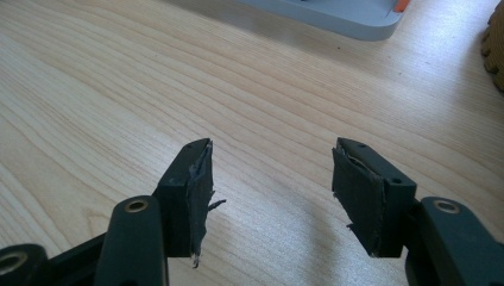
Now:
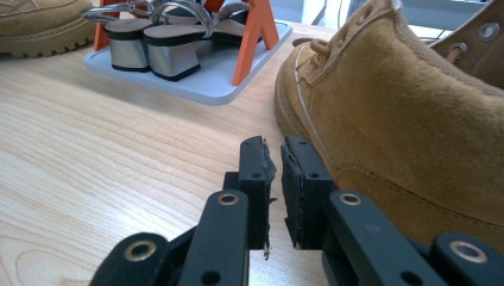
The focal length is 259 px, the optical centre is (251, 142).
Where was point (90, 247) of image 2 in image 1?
[231, 254]
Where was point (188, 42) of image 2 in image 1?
out of view
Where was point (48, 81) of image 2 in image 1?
out of view
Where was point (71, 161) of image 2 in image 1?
[173, 106]
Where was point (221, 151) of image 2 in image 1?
[401, 114]
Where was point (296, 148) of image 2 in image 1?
on the gripper
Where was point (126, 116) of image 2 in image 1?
[237, 46]
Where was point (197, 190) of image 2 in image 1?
hidden
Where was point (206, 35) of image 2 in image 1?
out of view
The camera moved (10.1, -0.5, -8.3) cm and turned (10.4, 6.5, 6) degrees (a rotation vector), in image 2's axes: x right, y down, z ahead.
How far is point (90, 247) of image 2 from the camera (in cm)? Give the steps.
Same point in image 1: (231, 254)
Lens distortion: small
Corrected for the turn = (231, 254) rotated by (-10.4, -6.5, -6) degrees = (213, 321)
Shift in x = 213 - 90 = 123 px
Pixels from centre = 213 - 251 = -38 px
Depth = (focal length * move right - pixels from centre * move ahead) / shift = (259 * 10.1 - (-38) * (-8.3)) / 123 = (2615.9 - 315.4) / 123 = 2300.5 / 123 = 18.7 cm
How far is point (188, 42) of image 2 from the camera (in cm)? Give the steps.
Same point in image 1: out of view, so can't triangulate
Depth ~ 31.1 cm
